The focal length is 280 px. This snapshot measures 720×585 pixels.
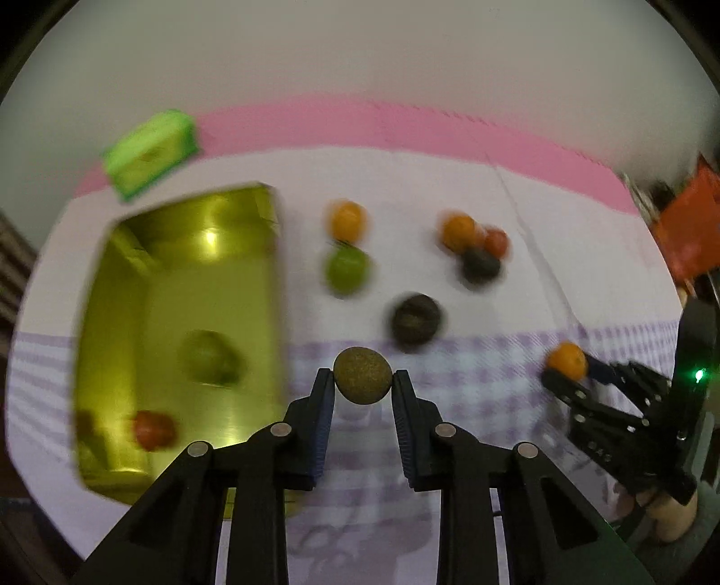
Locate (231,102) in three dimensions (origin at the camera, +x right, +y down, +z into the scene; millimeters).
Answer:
(-214, -333, 331)

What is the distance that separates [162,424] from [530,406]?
0.932ft

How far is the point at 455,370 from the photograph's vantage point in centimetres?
19.7

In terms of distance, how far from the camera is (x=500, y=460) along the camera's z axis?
6.5 centimetres

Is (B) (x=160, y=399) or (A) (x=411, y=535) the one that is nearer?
(A) (x=411, y=535)

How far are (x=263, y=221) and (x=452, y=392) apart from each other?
0.21 meters

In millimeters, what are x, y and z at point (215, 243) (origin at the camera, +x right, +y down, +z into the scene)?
(-133, -56, 225)

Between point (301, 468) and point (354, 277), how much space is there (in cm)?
14.7

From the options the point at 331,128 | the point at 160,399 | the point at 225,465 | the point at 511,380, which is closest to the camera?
the point at 225,465

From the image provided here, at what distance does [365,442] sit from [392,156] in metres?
0.30

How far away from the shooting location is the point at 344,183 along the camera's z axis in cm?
27.3

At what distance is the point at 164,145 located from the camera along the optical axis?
0.24 meters

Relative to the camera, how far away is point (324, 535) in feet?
0.45

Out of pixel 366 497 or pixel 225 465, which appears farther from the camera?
pixel 366 497

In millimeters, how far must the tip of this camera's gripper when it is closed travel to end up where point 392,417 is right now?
67

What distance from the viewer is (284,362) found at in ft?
0.61

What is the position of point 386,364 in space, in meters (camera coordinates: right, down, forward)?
(0.011, 0.026, 0.119)

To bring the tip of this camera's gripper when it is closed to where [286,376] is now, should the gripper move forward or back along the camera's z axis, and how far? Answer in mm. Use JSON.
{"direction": "forward", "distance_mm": 53}

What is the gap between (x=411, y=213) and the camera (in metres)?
0.26

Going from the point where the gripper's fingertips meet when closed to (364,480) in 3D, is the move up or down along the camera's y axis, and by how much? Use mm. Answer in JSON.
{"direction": "down", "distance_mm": 82}

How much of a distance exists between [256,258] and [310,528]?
8.40 inches

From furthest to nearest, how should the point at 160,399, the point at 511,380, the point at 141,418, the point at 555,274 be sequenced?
the point at 555,274 > the point at 511,380 > the point at 160,399 > the point at 141,418

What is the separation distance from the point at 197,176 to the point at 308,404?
31.5cm

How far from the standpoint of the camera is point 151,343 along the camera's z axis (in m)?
0.18

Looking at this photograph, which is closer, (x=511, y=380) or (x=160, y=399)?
(x=160, y=399)

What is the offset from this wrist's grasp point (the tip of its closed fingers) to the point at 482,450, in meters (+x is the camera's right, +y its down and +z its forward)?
(0.035, 0.007, -0.065)

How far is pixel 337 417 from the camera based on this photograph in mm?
174
